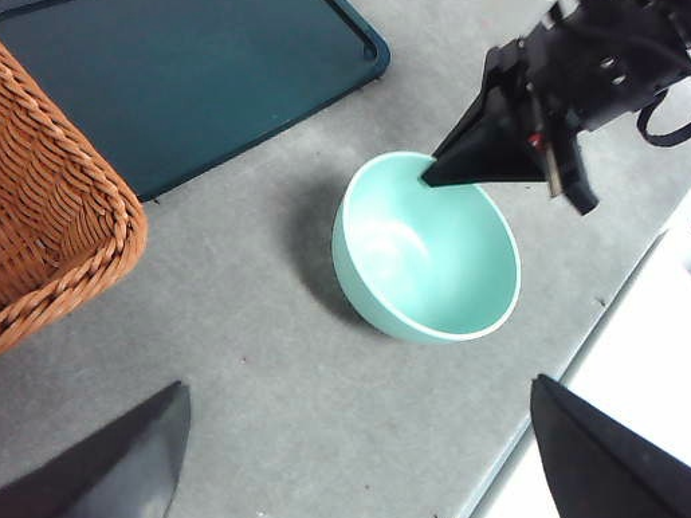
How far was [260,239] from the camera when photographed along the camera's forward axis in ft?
1.263

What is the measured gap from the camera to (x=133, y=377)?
0.321m

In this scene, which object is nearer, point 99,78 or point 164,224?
point 164,224

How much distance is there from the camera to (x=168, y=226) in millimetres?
367

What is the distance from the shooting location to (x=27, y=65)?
1.244 feet

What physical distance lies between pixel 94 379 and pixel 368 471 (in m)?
0.153

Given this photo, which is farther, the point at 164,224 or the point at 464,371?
the point at 464,371

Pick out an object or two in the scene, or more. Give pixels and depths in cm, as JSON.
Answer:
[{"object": "dark green tray", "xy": [180, 54], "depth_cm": 42.6}, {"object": "bowl", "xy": [427, 250], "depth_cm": 41.3}]

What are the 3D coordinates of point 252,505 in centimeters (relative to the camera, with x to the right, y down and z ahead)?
(-4.7, 12.5, 31.3)

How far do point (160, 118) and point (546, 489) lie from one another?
337 mm

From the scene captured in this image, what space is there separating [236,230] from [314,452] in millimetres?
142

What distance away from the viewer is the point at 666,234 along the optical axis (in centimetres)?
53.0

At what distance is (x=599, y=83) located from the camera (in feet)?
0.984

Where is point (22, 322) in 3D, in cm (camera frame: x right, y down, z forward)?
(-13.3, 2.6, 25.7)

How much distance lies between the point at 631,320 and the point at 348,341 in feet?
0.778

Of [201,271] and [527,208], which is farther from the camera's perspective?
[527,208]

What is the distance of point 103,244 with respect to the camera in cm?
28.8

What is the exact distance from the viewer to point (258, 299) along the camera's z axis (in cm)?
36.5
